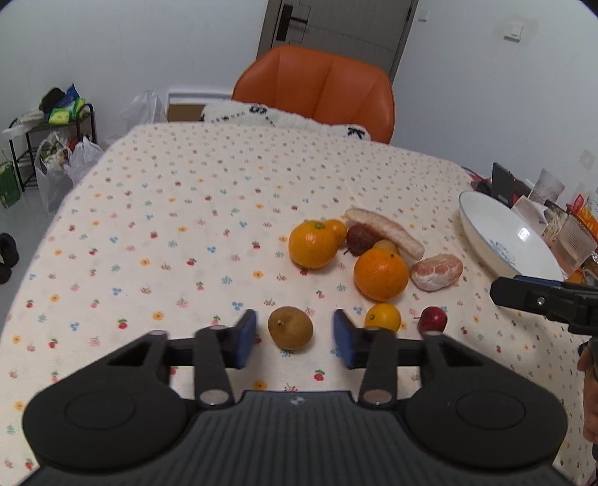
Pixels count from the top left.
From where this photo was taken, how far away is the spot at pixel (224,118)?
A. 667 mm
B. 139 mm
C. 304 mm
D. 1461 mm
A. 667 mm
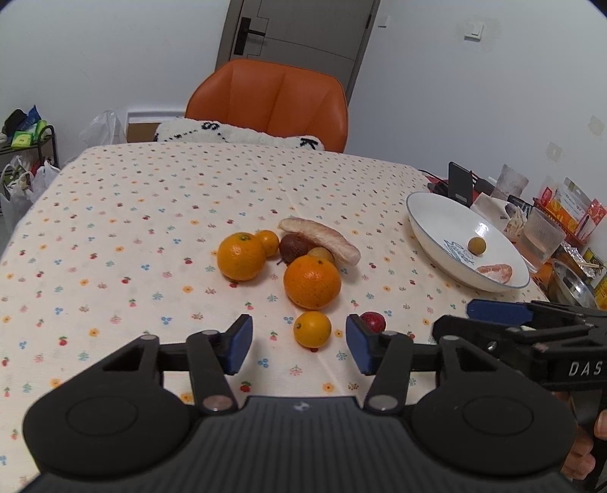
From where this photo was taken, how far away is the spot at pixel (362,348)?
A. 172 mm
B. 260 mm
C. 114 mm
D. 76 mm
C. 114 mm
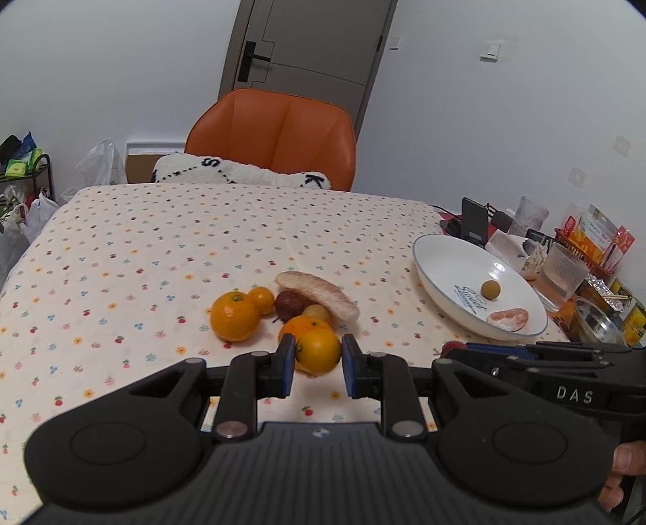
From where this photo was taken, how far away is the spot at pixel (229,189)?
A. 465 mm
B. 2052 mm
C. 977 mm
A. 465 mm
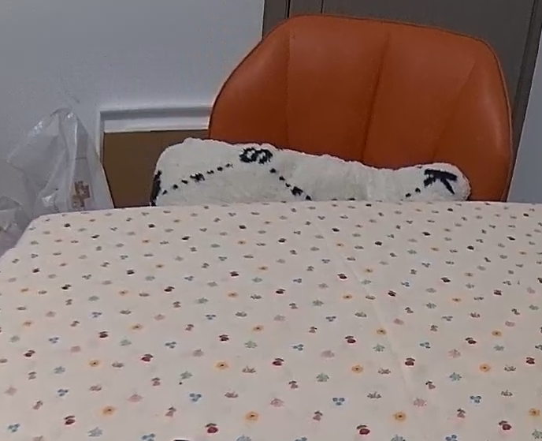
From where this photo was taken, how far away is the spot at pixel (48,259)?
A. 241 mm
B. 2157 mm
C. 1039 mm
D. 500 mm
D. 500 mm
